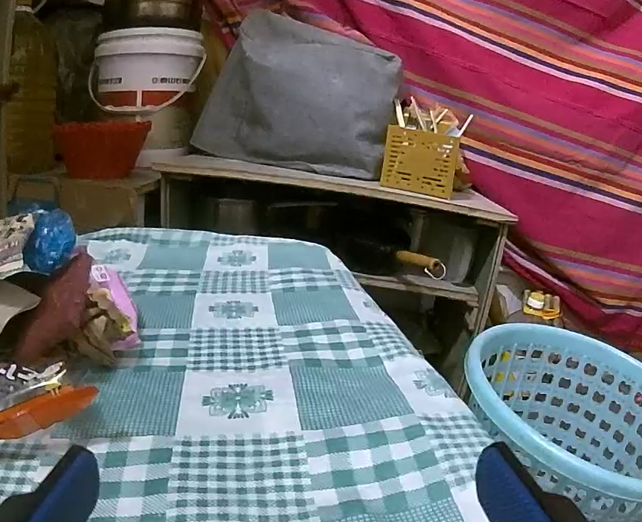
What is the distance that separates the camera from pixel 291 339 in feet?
1.289

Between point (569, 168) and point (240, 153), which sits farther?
point (569, 168)

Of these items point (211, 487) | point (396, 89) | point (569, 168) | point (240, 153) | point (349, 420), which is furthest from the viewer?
point (569, 168)

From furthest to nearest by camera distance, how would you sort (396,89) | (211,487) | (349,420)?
(396,89) > (349,420) > (211,487)

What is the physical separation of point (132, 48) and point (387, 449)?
1092mm

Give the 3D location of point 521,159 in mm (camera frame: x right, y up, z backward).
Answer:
(569, 296, -1193)

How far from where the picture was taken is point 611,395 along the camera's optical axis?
0.409 metres

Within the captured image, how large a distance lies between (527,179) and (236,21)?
3.119 feet

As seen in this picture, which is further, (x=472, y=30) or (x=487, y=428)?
(x=472, y=30)

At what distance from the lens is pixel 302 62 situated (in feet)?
3.102

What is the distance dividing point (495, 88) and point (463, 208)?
19.76 inches

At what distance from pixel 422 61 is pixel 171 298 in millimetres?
1002

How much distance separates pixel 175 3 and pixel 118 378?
104.3 cm

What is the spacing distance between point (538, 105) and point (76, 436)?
4.331 feet

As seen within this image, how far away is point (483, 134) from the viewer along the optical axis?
3.873 feet

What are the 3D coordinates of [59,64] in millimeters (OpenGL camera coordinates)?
(-694, 560, -1022)

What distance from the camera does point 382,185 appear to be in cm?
94.7

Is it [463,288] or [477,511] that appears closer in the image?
[477,511]

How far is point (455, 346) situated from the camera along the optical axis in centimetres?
107.9

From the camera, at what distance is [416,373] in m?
0.357

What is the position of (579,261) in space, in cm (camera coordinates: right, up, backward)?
(81.3, 2.0, -127.6)

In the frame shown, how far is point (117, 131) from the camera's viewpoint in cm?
88.4

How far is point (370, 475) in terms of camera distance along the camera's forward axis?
0.805 ft
